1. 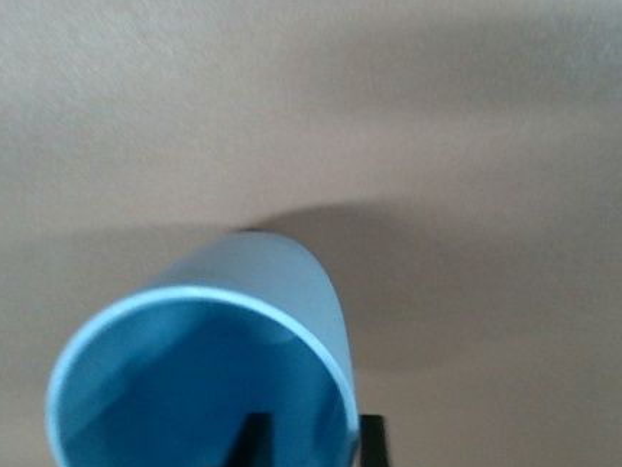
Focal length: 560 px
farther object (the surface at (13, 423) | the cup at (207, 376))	The surface at (13, 423)
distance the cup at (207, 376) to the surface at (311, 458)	6 cm
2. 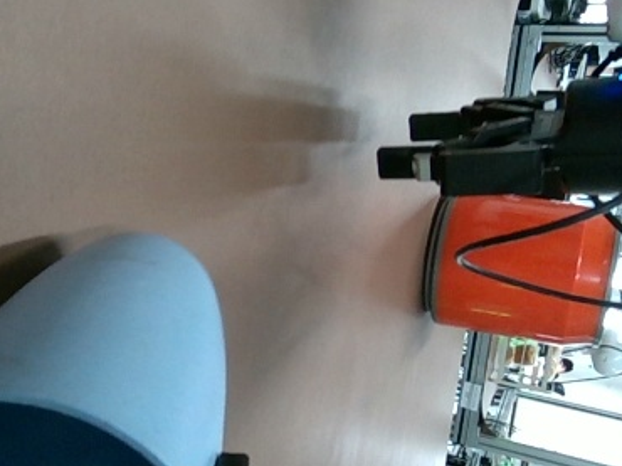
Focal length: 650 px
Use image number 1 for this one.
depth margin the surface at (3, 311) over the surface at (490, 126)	3 cm
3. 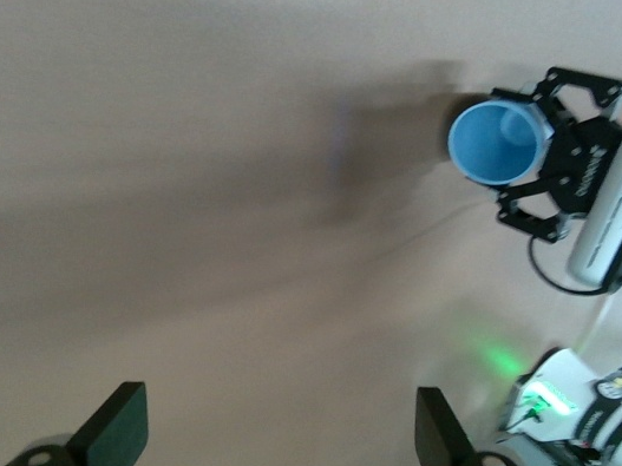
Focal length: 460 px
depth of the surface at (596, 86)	34 cm
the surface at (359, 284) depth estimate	50 cm
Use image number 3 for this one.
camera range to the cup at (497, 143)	42 cm
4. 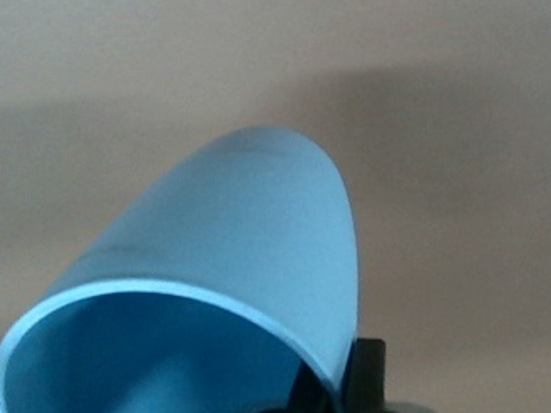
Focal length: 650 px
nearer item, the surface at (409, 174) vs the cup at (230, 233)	The cup at (230, 233)
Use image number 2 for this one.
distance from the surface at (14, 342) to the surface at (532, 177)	35 cm
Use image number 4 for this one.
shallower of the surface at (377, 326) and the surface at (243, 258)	The surface at (243, 258)
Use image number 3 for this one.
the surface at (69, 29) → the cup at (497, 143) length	35 cm
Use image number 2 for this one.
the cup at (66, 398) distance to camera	12 cm
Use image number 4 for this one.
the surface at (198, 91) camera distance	34 cm
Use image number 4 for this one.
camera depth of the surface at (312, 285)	14 cm
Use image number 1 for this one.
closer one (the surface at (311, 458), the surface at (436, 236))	The surface at (311, 458)
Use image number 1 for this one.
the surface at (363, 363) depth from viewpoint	25 cm
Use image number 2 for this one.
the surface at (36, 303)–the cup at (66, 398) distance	4 cm
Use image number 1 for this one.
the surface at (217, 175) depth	23 cm
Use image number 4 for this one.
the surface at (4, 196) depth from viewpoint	36 cm
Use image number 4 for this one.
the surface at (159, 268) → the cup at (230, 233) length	2 cm
